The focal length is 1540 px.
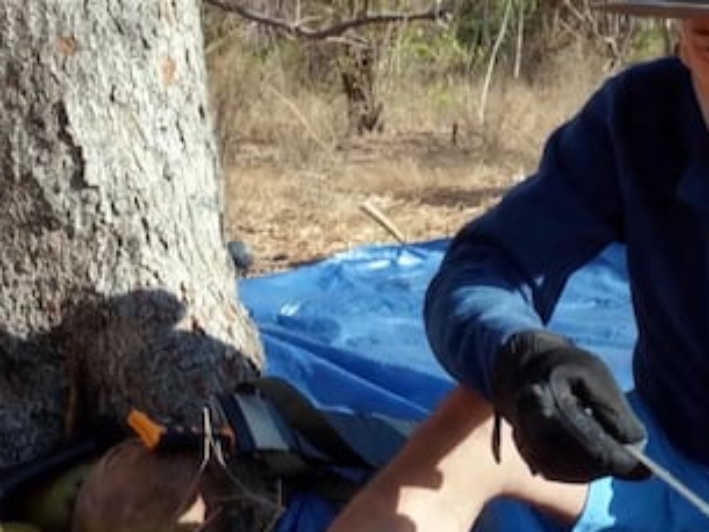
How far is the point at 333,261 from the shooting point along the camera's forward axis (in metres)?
4.68

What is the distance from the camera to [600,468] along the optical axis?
178cm

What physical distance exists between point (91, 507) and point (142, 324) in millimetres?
381

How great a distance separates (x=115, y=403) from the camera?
113 inches

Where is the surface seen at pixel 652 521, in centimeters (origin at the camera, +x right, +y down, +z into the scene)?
(43, 38, 223)

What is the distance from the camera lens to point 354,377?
3.50m

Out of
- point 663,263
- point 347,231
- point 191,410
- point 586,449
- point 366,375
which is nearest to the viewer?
point 586,449

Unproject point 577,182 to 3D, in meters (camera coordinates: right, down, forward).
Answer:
(0.32, -0.12, 2.16)

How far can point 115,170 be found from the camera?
282cm

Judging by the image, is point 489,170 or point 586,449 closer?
point 586,449

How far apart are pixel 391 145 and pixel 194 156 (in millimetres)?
5073

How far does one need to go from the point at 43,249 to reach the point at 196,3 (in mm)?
557

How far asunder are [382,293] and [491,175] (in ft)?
8.59

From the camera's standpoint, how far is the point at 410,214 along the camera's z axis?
236 inches

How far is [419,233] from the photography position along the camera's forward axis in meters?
5.68

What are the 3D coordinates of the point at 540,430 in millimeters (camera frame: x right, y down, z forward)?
(216, 192, 1779)

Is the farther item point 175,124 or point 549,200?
point 175,124

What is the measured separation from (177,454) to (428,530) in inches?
30.0

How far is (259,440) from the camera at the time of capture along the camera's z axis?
2512mm

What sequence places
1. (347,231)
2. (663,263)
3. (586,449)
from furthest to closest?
(347,231), (663,263), (586,449)

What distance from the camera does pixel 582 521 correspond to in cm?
220

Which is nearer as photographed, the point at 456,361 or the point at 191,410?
the point at 456,361

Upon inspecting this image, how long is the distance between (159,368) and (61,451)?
0.72ft
